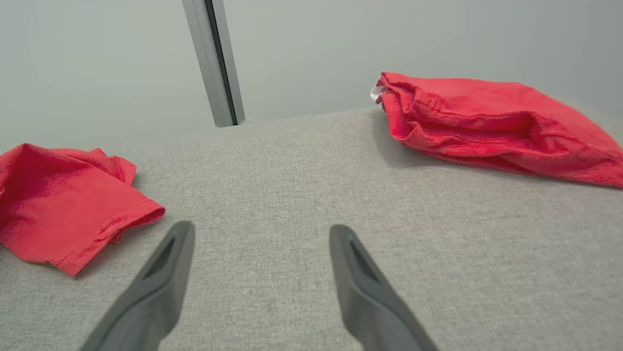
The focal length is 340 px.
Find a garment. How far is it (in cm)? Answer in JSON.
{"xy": [28, 196], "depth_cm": 26.5}
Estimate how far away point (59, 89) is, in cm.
65.5
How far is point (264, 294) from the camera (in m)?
0.186
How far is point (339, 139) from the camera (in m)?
0.318
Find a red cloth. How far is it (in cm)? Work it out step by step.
Position in the image: (493, 125)
Opposite edges: (382, 107), (617, 143)
Span in pixels = √((617 − 382)² + (143 − 107)²) = 238 px
Actual span ≈ 15.7 cm
Distance = focal length × actual span ÷ span in pixels = 340 × 15.7 ÷ 238 = 22.4 cm
